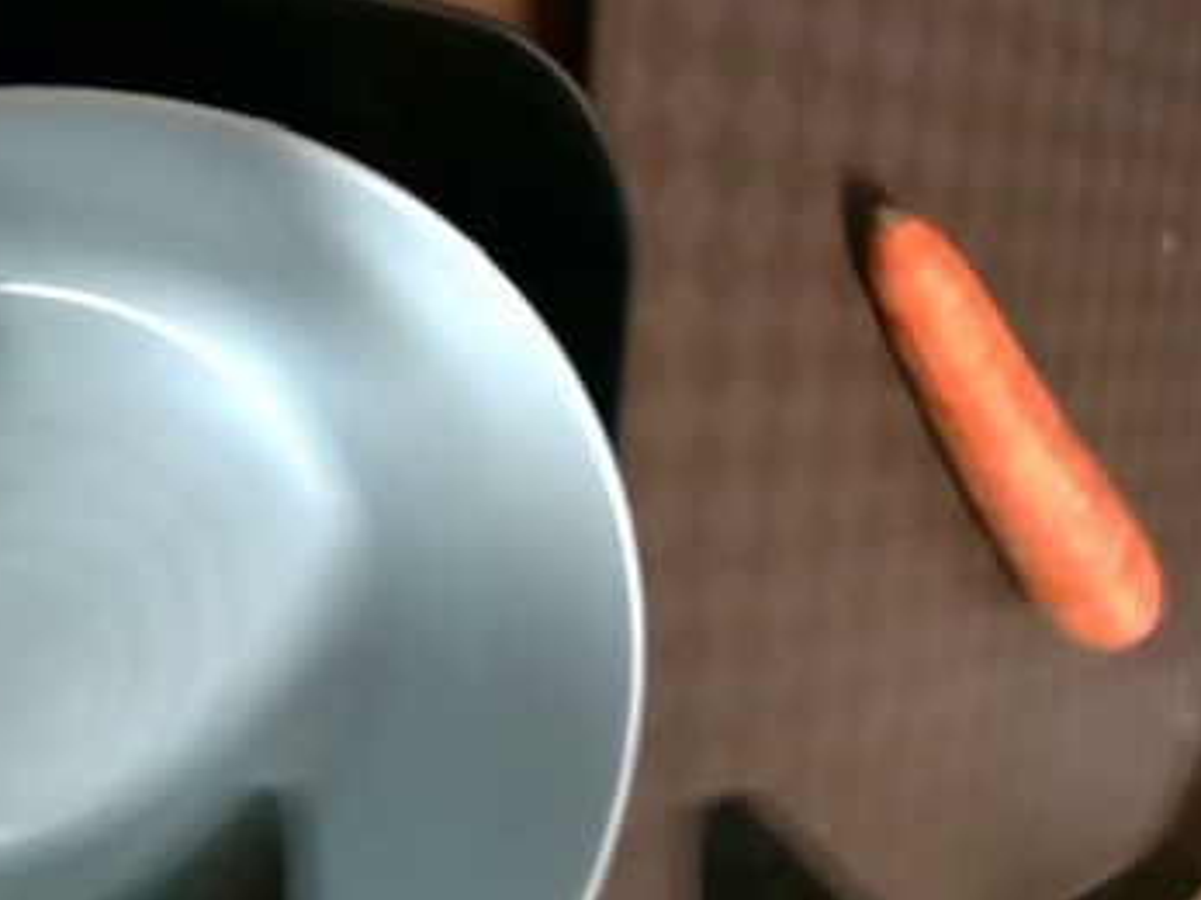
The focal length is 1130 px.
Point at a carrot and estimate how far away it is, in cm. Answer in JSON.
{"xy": [1064, 524], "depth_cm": 23.8}
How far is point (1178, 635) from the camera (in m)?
0.332
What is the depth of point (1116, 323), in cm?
28.1
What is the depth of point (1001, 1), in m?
0.233
